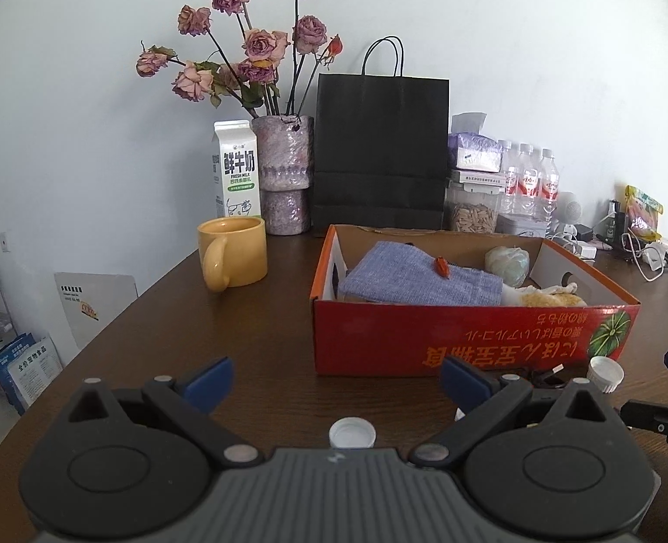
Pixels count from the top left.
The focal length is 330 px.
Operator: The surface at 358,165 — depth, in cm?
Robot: 60 cm
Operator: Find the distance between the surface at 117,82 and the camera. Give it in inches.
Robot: 25 in
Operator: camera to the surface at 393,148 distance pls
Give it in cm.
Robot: 58 cm
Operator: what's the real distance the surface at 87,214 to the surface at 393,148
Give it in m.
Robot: 0.90 m
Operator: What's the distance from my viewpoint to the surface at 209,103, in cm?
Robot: 66 cm
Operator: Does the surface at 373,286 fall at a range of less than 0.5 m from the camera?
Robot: Yes
